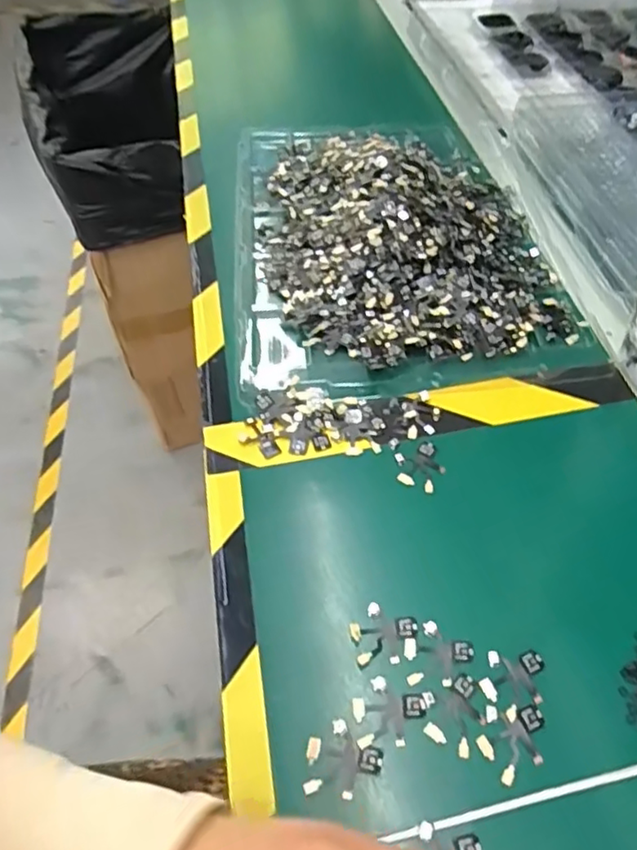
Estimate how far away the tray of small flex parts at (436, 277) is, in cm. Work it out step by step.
Endpoints: (244, 337), (591, 337)
Physical span ≈ 29.9 cm
Span in pixels = 591 − 244 = 347 px
Focal length ≈ 620 px
Distance from the camera = focal length × physical span ÷ span in pixels = 620 × 29.9 ÷ 347 = 53.4 cm
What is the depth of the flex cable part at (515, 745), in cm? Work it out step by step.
Endpoints: (508, 707), (512, 785)
Physical span ≈ 3.7 cm
Span in pixels = √((512 − 508)² + (785 − 707)²) = 78 px
Distance from the camera = focal length × physical span ÷ span in pixels = 620 × 3.7 ÷ 78 = 29.4 cm
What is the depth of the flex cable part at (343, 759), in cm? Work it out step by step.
Endpoints: (307, 761), (383, 761)
Physical span ≈ 3.6 cm
Span in pixels = 383 − 307 = 76 px
Distance from the camera = focal length × physical span ÷ span in pixels = 620 × 3.6 ÷ 76 = 29.4 cm
